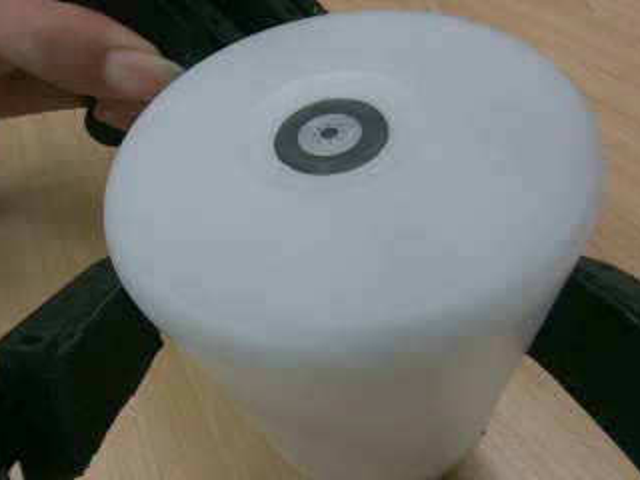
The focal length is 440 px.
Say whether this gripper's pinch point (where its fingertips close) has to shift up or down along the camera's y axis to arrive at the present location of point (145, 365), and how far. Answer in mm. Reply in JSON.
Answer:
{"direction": "down", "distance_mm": 18}

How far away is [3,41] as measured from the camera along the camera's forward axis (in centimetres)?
12.4

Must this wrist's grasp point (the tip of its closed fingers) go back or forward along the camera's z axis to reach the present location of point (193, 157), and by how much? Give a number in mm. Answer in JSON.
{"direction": "back", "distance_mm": 43}

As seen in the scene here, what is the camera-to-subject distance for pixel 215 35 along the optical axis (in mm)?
127

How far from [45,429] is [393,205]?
0.059 m

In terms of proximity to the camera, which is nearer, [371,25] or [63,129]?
[371,25]

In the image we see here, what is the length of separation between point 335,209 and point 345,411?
0.104ft

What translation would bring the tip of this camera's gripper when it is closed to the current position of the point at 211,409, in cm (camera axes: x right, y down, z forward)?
(-4.8, 6.0, 5.7)

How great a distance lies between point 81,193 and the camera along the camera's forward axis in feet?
0.868

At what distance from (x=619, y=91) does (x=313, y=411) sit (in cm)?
26.0

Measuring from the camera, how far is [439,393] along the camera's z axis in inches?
2.64

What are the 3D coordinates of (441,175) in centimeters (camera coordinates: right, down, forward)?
(1.5, -0.8, 5.6)

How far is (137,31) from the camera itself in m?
0.122

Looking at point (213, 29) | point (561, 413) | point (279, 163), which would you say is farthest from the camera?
point (561, 413)

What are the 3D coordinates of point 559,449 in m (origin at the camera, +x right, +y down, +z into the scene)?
(0.078, 0.068, 0.144)

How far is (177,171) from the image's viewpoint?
0.073 meters

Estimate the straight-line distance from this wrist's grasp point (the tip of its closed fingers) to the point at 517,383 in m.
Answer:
0.091

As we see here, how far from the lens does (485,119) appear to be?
0.062 m

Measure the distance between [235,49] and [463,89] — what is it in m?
0.043

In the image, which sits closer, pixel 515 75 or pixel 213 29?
pixel 515 75

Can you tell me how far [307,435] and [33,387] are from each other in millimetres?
46

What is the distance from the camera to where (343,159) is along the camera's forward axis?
0.060 metres

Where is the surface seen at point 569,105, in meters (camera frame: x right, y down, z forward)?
(0.039, -0.021, 0.070)

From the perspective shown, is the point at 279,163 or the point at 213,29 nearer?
the point at 279,163

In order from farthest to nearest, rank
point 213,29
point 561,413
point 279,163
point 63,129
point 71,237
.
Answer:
point 63,129
point 71,237
point 561,413
point 213,29
point 279,163

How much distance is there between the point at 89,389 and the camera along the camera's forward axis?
67 millimetres

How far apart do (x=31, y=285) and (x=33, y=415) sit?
0.200 m
